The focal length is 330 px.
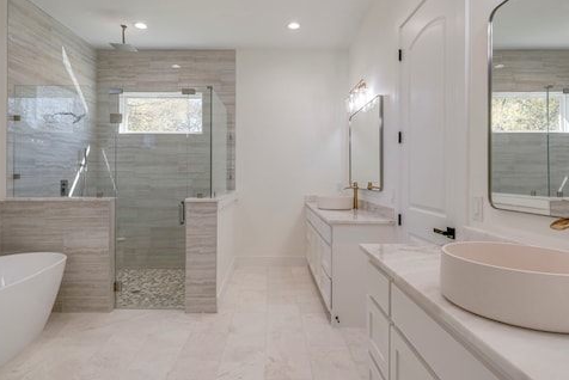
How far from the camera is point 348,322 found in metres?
2.71

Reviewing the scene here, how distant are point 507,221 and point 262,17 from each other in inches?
119

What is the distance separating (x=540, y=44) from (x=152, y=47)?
13.7ft

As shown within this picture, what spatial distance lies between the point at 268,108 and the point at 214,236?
2.06 meters

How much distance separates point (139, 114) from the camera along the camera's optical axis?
3504 millimetres

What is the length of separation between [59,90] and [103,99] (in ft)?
2.16

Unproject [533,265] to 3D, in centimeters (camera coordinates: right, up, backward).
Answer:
(81, -25, -114)

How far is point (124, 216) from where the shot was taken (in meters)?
3.22

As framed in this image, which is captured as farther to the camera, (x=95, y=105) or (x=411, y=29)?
(x=95, y=105)

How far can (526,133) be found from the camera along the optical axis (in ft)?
4.30

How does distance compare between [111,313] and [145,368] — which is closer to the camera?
[145,368]

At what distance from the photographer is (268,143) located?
4.39m

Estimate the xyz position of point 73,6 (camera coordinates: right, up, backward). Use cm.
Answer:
(-211, 183, -317)

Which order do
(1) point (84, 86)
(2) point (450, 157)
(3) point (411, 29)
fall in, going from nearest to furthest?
(2) point (450, 157)
(3) point (411, 29)
(1) point (84, 86)

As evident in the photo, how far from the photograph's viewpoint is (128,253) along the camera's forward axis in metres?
3.30

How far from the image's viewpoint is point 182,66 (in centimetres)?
427

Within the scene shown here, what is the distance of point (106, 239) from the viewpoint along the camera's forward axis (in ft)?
9.68

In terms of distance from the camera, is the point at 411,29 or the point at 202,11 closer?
the point at 411,29

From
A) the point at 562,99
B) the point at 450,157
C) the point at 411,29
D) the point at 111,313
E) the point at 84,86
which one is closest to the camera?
the point at 562,99

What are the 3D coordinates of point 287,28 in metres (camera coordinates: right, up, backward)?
(0.03, 1.83, -3.68)

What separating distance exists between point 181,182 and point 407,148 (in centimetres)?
210

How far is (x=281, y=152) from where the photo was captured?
4406 mm

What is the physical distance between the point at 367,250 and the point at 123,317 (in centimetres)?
230
